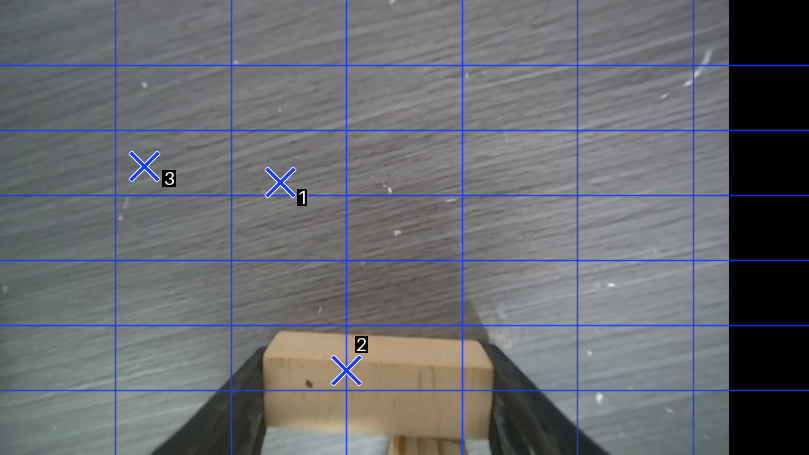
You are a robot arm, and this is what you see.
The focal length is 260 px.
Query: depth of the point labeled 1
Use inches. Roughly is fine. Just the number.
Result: 4
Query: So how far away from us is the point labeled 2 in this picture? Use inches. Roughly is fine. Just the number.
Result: 3
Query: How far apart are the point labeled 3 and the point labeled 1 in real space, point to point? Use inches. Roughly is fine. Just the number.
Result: 2
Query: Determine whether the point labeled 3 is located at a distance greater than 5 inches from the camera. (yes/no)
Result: No
